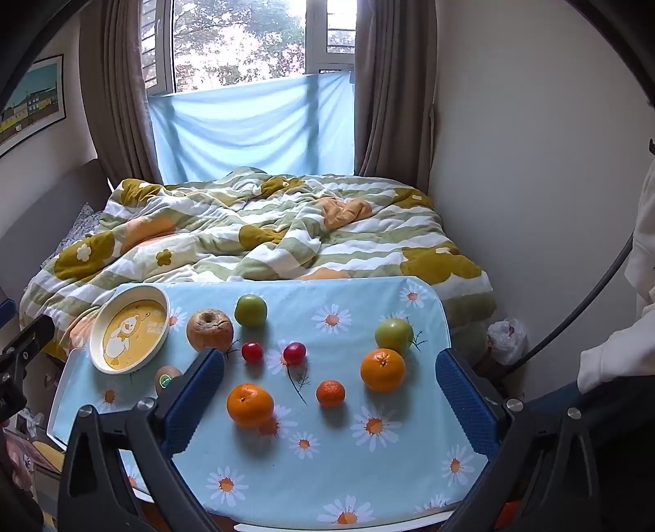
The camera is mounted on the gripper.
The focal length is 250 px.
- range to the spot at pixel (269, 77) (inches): 43.6
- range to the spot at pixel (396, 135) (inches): 48.4
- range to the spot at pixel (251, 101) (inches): 46.3
